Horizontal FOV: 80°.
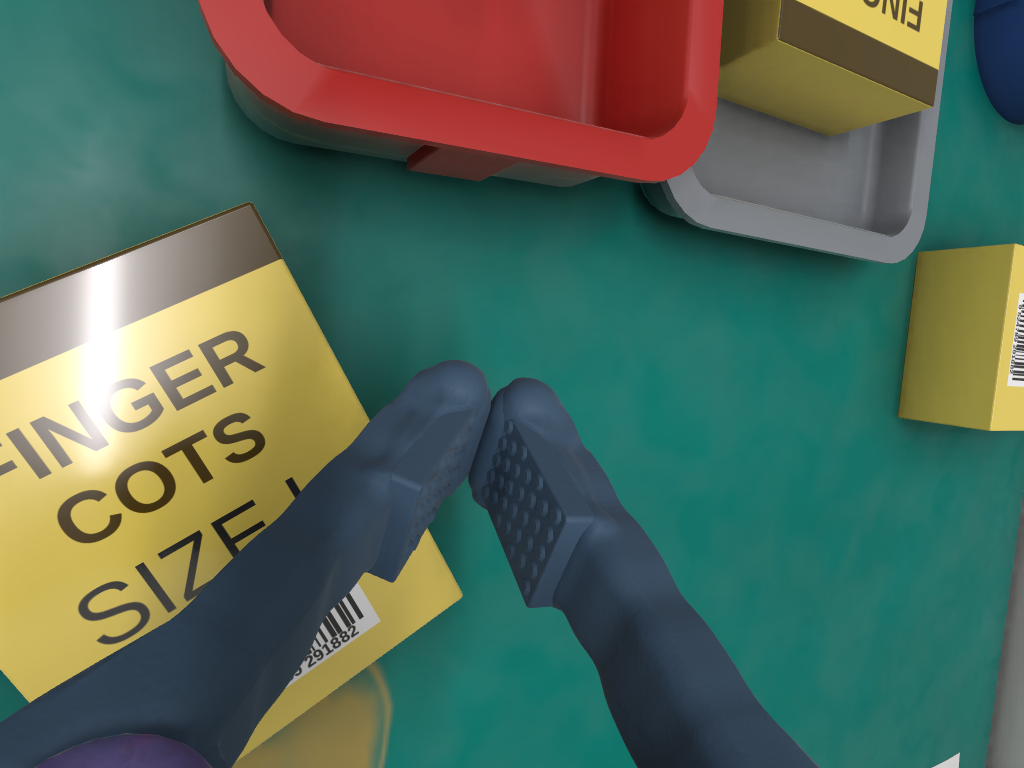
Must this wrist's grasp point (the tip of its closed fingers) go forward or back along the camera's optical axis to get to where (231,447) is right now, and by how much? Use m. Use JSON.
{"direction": "forward", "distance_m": 0.020}

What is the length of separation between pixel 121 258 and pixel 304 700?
0.414 feet

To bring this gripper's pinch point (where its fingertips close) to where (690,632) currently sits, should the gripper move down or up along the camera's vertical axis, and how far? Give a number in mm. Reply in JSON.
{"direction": "down", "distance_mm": 26}

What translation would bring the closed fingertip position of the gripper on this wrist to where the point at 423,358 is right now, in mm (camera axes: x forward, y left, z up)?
(94, 26, 18)

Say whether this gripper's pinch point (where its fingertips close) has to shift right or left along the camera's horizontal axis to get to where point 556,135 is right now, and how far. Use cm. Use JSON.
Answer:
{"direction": "right", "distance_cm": 2.0}

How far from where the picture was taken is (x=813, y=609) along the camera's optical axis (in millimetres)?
352

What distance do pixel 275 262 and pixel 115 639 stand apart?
0.330ft

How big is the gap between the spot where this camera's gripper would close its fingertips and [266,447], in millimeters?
63

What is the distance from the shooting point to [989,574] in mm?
441

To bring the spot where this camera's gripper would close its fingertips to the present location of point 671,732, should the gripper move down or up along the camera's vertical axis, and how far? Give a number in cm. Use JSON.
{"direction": "down", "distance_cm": 3.6}

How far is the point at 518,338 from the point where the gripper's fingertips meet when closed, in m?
0.115

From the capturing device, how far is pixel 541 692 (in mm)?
270

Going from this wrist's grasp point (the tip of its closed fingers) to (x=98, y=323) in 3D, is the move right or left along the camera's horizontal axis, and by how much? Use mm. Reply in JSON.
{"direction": "left", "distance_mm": 88}

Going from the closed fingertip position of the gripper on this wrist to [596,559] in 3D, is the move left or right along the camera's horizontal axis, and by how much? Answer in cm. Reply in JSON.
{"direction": "right", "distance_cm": 2.1}

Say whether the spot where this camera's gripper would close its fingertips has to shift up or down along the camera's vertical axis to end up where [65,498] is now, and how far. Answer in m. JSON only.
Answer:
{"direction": "down", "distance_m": 0.018}

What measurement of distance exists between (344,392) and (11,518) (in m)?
0.078

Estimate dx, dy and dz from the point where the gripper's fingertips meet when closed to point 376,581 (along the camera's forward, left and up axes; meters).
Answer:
(0.042, 0.032, -0.049)

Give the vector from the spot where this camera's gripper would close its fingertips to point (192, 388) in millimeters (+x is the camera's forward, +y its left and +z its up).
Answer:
(15, 72, 7)

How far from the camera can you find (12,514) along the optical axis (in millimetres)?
136

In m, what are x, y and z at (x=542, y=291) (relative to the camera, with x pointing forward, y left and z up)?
(0.249, -0.013, 0.038)
